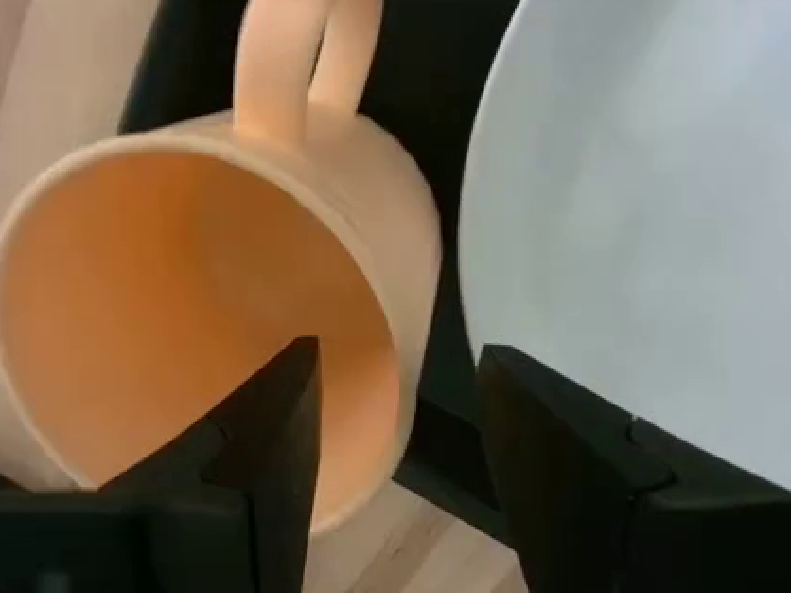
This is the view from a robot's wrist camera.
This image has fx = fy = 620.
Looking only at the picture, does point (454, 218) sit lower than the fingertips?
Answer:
No.
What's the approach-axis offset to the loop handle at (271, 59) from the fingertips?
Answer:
24 mm in the pointing direction.
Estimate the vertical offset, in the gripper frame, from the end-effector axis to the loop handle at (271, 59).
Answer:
It's 51 mm up in the gripper's frame.
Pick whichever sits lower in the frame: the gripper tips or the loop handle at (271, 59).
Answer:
The gripper tips are lower in the frame.
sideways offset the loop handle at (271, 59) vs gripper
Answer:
It's 24 mm to the left.
